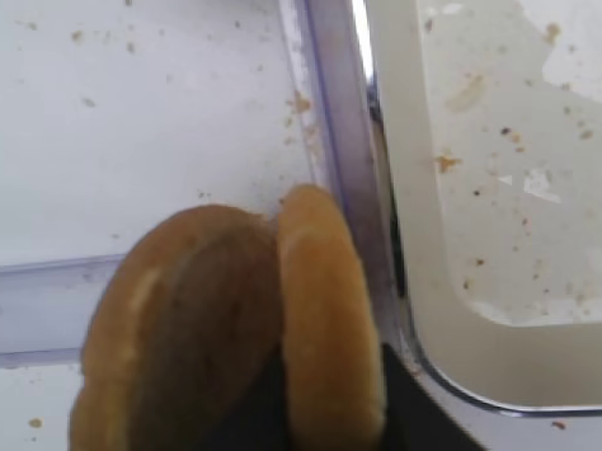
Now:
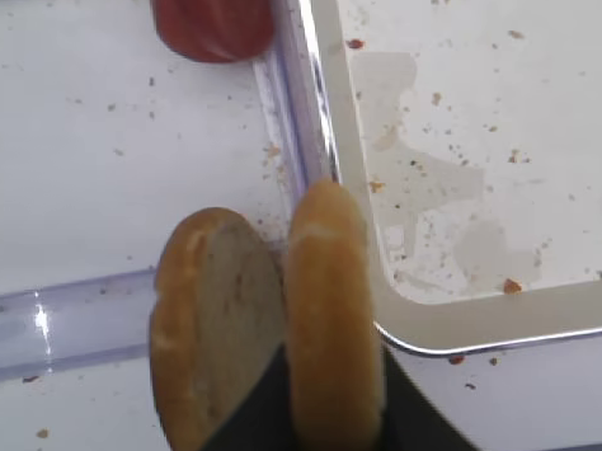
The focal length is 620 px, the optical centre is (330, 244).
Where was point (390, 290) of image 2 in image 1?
[456, 303]
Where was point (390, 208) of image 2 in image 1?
[465, 196]
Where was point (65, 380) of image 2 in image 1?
[53, 371]
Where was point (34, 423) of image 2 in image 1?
[25, 412]
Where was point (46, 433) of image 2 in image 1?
[39, 423]
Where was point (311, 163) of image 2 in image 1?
[354, 125]
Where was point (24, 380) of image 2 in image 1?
[7, 368]
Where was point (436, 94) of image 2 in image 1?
[552, 26]
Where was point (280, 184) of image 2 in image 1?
[309, 152]
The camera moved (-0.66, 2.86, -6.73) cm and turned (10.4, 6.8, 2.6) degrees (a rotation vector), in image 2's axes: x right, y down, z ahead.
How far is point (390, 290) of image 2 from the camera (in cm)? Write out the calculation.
Same point in image 1: (456, 303)
Lens distortion: small
Corrected for the turn = (456, 303) rotated by (-10.4, -6.8, -2.6) degrees = (389, 414)
Shift in y = 414 − 290 = 124 px
Pixels from centre = 414 − 244 = 170 px
Depth = (focal length × move down − pixels from centre × move ahead) / shift = (620 × 2.86 − 170 × (-6.73)) / 124 = (1773.2 − (-1144.1)) / 124 = 2917.3 / 124 = 23.5 cm
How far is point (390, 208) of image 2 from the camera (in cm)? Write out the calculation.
Same point in image 1: (465, 196)
Lens distortion: small
Corrected for the turn = (465, 196) rotated by (-10.4, -6.8, -2.6) degrees = (390, 304)
Shift in y = 304 − 208 = 96 px
Pixels from centre = 304 − 244 = 60 px
Depth = (focal length × move down − pixels from centre × move ahead) / shift = (620 × 2.86 − 60 × (-6.73)) / 96 = (1773.2 − (-403.8)) / 96 = 2177 / 96 = 22.7 cm
